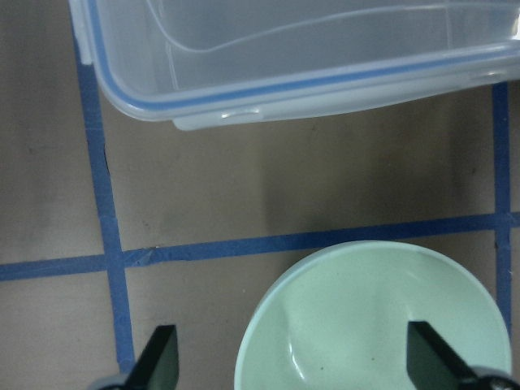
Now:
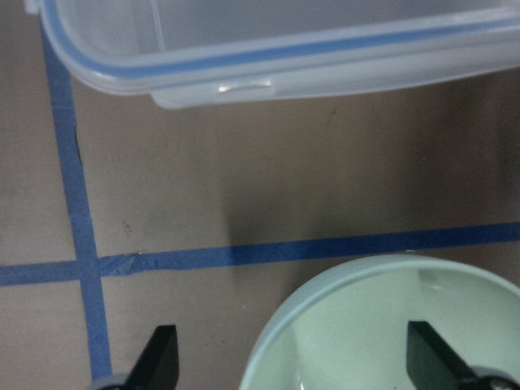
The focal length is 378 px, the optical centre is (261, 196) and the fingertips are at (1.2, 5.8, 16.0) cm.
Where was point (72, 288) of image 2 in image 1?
[101, 278]
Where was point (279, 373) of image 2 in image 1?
[273, 346]
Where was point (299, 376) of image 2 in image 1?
[291, 349]
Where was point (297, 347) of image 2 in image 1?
[288, 322]
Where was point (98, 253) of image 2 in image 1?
[122, 247]
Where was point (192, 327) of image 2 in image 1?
[201, 309]
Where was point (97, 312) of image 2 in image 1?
[121, 297]
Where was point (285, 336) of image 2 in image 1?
[276, 312]
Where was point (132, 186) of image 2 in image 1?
[151, 192]
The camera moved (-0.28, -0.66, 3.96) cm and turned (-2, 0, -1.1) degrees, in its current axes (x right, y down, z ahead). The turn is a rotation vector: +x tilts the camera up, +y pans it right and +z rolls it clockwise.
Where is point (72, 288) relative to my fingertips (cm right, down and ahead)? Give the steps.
In image 1: (101, 278)
Lens distortion: small
With the camera's turn undone = (101, 278) rotated by (2, 0, 1.1) degrees = (101, 261)
Disparity in x = 101 - 72 = 29 px
Pixels from centre = 101 - 261 = -160 px
Depth = (focal length × move right - pixels from centre × move ahead) / disparity = (378 × (-0.28) - (-160) × 3.96) / 29 = (-105.84 - (-633.6)) / 29 = 527.76 / 29 = 18.2 cm
Right of the camera = (x - centre x) × depth / focal length = (72 - 261) × 18.2 / 378 = -9.1 cm
Down from the camera = (y - centre y) × depth / focal length = (288 - 196) × 18.2 / 378 = 4.4 cm
Offset = (right, down, depth) - fingertips = (-9.1, 4.4, 18.2) - (1.2, 5.8, 16.0) = (-10.3, -1.4, 2.2) cm
Between the fingers? no
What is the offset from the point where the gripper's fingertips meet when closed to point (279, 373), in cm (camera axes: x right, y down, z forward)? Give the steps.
In image 1: (273, 346)
Lens distortion: small
With the camera's turn undone = (273, 346) rotated by (2, 0, 1.1) degrees = (270, 331)
Disparity in y = 331 - 373 = -42 px
Pixels from centre = 331 - 196 = 135 px
Depth = (focal length × move down - pixels from centre × move ahead) / disparity = (378 × (-0.66) - 135 × 3.96) / (-42) = (-249.48 - 534.6) / (-42) = -784.08 / (-42) = 18.7 cm
Right of the camera = (x - centre x) × depth / focal length = (279 - 261) × 18.7 / 378 = 0.9 cm
Down from the camera = (y - centre y) × depth / focal length = (373 - 196) × 18.7 / 378 = 8.8 cm
Offset = (right, down, depth) - fingertips = (0.9, 8.8, 18.7) - (1.2, 5.8, 16.0) = (-0.3, 3.0, 2.7) cm
Between the fingers? no
